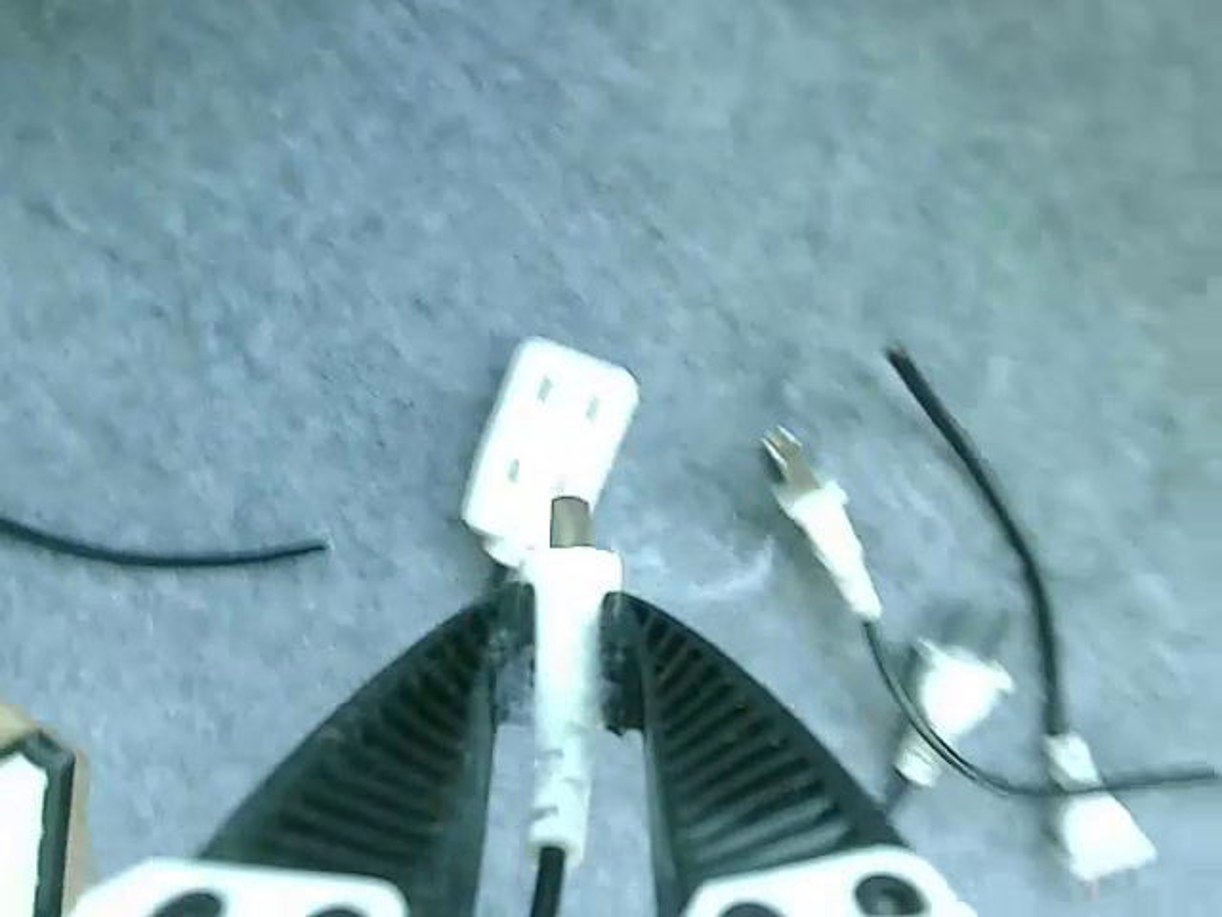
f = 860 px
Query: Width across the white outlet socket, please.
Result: approx. 3cm
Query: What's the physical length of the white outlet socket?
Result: approx. 5cm
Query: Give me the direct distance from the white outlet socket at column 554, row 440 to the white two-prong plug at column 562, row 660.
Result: approx. 9cm
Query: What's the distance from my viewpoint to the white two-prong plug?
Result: approx. 13cm
